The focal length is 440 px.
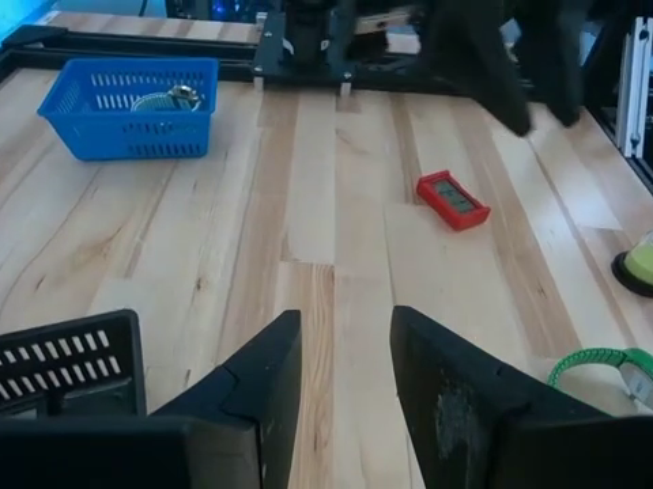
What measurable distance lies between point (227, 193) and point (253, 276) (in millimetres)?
102

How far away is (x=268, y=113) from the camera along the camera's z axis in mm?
505

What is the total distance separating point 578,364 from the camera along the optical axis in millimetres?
307

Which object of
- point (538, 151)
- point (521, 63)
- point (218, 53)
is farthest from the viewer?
point (218, 53)

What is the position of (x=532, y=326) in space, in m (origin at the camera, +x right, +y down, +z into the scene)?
(0.151, 0.060, 0.327)

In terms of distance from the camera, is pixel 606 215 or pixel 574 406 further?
pixel 606 215

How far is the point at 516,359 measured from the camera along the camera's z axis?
30.7cm

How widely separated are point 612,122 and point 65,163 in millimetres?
607

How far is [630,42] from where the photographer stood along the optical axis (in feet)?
1.635

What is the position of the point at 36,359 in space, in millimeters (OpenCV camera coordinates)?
(-164, 65, 239)

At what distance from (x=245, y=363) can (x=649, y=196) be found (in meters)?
0.508

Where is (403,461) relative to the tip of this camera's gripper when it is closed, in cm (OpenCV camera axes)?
(3.8, 10.5, 14.4)

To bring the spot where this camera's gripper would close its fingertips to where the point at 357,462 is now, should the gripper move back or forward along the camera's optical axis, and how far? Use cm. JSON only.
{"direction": "forward", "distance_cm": 14.1}

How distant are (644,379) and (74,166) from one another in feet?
1.593

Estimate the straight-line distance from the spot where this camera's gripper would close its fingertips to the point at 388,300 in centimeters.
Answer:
22.8

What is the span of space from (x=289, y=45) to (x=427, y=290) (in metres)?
0.361

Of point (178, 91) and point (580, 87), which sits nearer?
point (580, 87)

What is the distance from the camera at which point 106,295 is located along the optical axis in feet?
1.039

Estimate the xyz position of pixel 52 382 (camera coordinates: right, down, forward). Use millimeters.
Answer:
(-162, 82, 252)

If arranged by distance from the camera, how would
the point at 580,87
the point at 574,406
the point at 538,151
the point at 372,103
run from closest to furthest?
the point at 574,406 → the point at 580,87 → the point at 538,151 → the point at 372,103

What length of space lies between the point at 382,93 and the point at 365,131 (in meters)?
0.094

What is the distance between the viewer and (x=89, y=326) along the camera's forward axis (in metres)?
0.239

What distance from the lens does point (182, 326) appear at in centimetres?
30.4

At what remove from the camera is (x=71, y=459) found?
3.4 centimetres

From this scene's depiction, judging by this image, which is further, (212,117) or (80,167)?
(212,117)

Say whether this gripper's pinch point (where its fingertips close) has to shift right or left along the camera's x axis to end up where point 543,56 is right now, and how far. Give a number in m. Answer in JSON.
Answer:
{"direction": "right", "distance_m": 0.113}

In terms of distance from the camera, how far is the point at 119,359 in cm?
25.8
